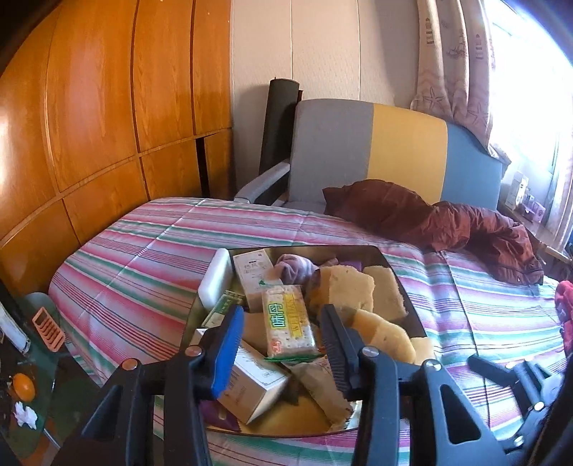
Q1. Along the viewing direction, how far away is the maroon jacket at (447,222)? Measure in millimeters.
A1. 365 millimeters.

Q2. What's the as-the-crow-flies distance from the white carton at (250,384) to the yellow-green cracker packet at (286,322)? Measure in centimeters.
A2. 7.8 centimeters.

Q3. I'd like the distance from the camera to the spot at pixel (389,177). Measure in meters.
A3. 0.868 meters.

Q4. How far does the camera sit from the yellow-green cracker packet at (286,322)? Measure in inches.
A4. 8.7 inches.

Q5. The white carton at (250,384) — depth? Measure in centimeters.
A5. 15.9 centimeters.

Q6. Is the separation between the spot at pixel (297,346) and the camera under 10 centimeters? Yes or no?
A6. No.

